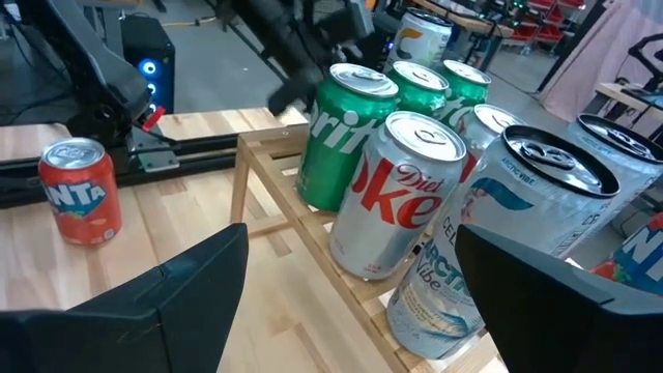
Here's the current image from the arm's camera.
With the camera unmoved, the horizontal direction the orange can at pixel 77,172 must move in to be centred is right.
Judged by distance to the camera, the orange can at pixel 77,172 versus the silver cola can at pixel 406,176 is farther.
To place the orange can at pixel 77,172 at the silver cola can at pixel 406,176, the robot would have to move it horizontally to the right in the image.
